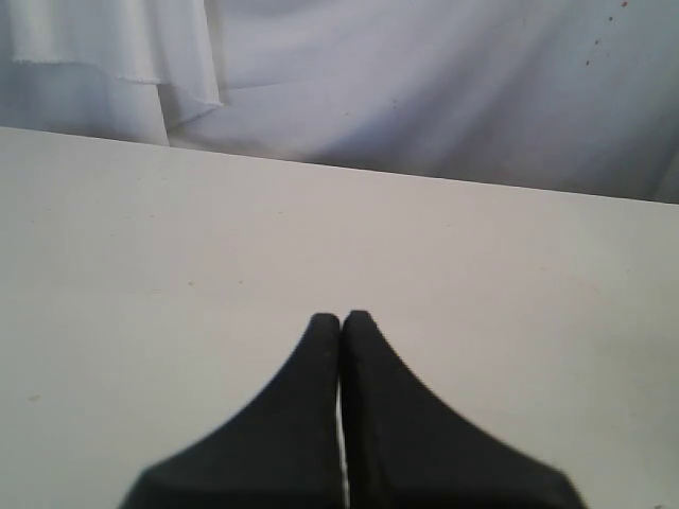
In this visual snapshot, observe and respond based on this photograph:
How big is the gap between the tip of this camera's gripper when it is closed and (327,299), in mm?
336

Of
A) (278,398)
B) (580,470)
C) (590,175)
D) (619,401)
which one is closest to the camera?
(278,398)

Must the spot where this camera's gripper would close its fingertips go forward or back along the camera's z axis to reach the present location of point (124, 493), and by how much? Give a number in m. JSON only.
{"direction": "forward", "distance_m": 0.171}

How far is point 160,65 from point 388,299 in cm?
56.0

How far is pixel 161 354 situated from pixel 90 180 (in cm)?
32.0

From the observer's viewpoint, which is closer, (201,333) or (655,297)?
(201,333)

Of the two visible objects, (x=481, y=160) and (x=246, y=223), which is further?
(x=481, y=160)

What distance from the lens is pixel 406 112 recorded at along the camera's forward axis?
2.750ft

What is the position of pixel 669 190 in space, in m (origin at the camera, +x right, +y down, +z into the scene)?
(0.549, -0.067, 0.873)

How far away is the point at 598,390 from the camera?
38.5cm

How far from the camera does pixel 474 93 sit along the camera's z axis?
2.716 feet

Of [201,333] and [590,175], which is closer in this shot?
[201,333]

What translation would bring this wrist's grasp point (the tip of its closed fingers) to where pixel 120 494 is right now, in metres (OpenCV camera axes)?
(-0.121, 0.113, 0.170)

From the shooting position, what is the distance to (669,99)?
0.81 meters

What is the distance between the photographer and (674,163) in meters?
0.85

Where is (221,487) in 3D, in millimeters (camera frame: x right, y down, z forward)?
(-12, 25, 52)

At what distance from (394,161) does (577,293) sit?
1.456ft

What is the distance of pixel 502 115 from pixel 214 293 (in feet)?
1.94

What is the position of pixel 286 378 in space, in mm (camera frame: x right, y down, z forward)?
(-8, 24, 86)

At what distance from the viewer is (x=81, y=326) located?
1.321ft

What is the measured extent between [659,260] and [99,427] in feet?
1.78

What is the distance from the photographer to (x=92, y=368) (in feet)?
1.20

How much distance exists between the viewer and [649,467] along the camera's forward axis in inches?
13.04

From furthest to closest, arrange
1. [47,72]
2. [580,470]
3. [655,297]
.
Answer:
[47,72] > [655,297] > [580,470]

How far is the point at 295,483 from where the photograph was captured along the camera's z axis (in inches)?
2.10

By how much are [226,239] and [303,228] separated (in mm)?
83

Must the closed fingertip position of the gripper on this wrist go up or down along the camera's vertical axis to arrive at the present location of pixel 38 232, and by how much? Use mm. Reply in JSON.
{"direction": "up", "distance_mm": 30}
